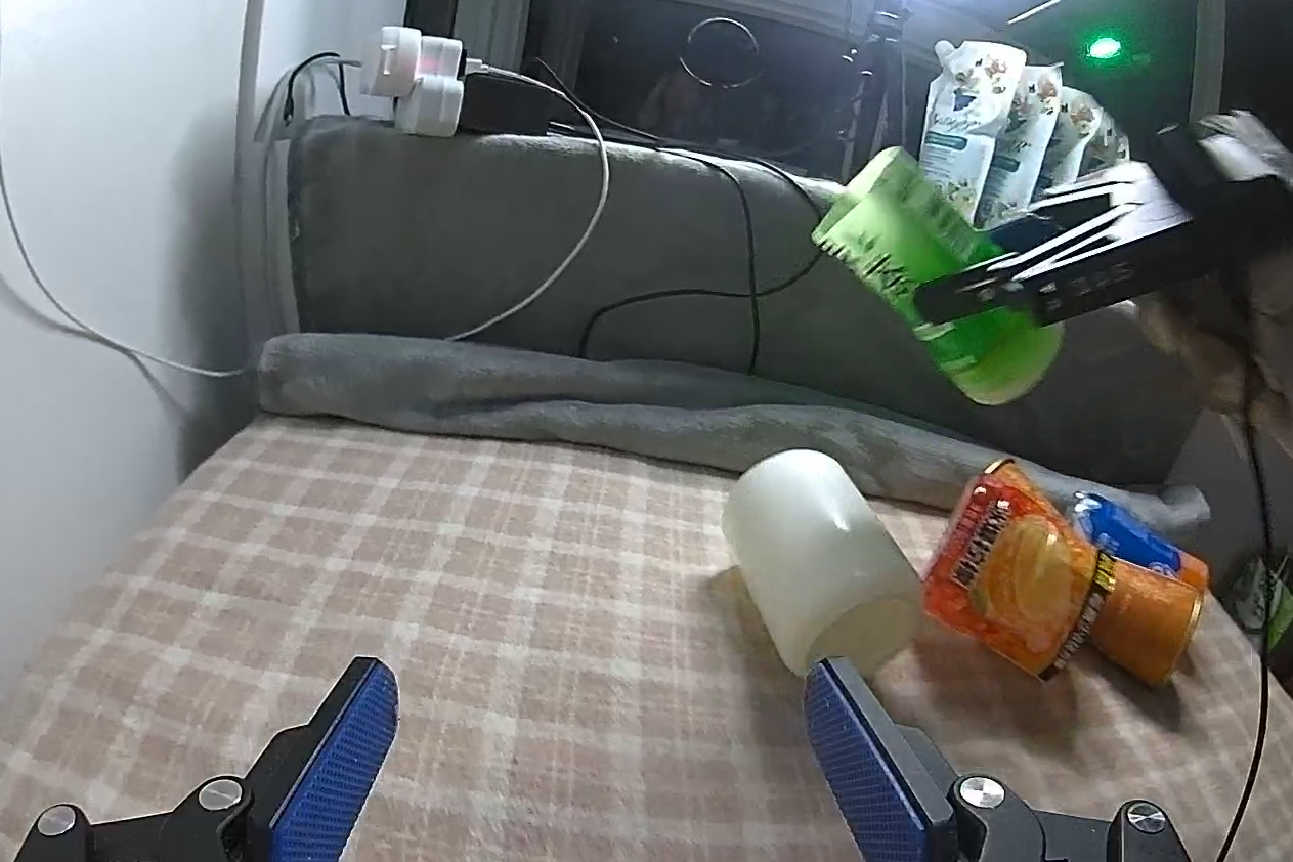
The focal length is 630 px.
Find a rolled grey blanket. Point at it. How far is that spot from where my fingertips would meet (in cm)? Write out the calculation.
Where the fingertips would meet: pixel (600, 662), depth ≈ 13.1 cm
Rolled grey blanket: pixel (510, 396), depth ≈ 40.7 cm
Ahead = object depth − fingertip depth = 40.7 − 13.1 = 27.6 cm
Right of the fingertips ≈ -6.0 cm
Down from the fingertips ≈ -10.1 cm
Distance = √(ahead² + right² + down²) = √(27.6² + (-6.0)² + (-10.1)²) = 30.0 cm
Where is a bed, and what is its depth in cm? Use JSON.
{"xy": [461, 636], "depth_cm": 26.5}
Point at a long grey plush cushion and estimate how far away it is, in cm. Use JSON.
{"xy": [562, 246], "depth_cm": 39.8}
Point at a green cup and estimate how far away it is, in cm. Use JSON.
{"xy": [887, 226], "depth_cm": 23.3}
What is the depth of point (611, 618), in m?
0.290
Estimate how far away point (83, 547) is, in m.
0.287
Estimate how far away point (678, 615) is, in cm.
29.8
